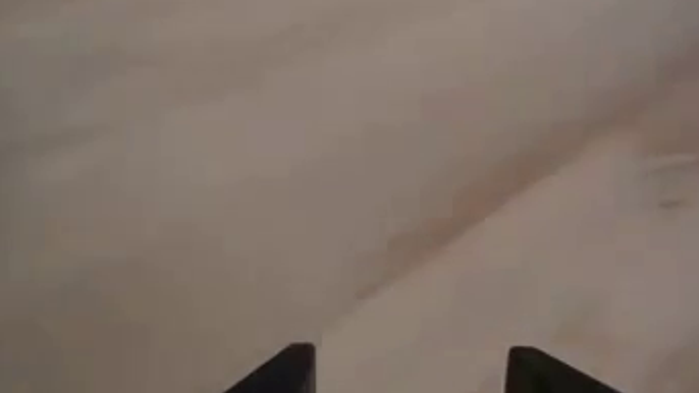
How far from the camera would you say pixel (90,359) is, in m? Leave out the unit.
0.147
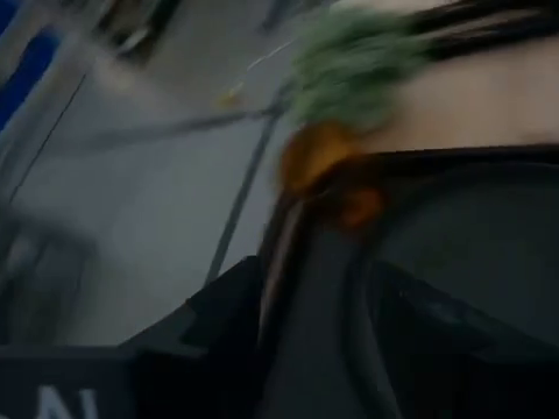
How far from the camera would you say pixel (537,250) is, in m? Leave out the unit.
0.305
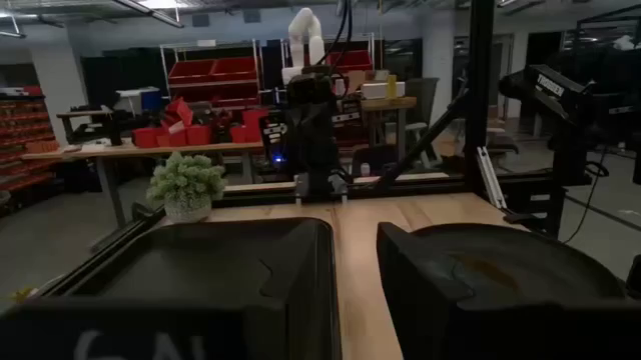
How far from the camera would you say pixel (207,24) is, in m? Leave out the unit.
4.280
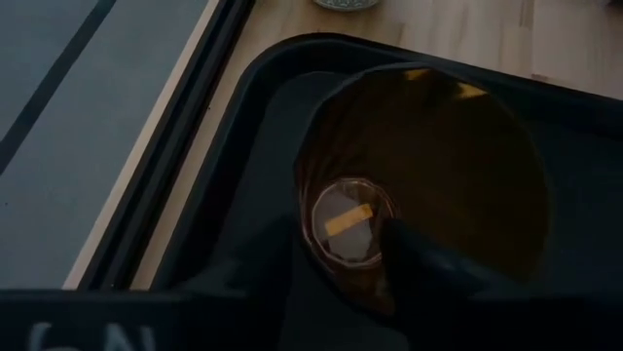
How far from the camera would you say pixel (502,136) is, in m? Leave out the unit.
0.099
